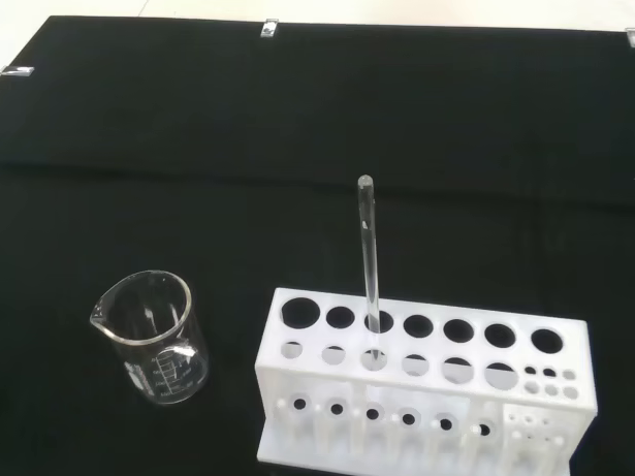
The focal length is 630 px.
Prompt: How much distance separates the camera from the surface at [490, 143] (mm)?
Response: Somewhere near 724 millimeters.

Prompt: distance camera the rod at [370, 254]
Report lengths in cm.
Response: It's roughly 38.0 centimeters from the lens.

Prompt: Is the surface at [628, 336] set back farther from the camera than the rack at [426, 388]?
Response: Yes

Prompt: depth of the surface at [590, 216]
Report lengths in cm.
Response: It's 64.0 centimeters away.

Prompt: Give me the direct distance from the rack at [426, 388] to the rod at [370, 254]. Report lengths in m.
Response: Roughly 0.109 meters in a straight line.

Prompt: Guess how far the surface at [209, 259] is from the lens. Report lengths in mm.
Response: It's about 625 millimeters away.

